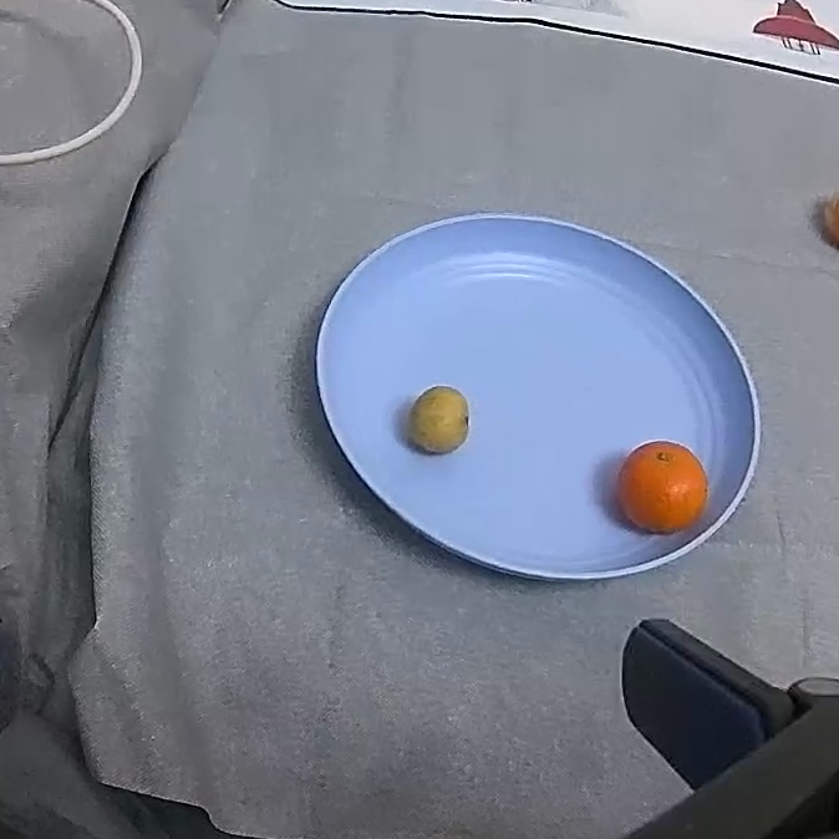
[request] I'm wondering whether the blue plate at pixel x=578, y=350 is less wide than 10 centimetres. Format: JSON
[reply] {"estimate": false}
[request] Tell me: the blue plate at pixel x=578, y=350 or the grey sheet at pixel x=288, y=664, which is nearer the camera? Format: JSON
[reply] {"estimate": "grey sheet"}
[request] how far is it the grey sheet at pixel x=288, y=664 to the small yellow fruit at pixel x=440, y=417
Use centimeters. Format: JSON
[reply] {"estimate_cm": 11.7}
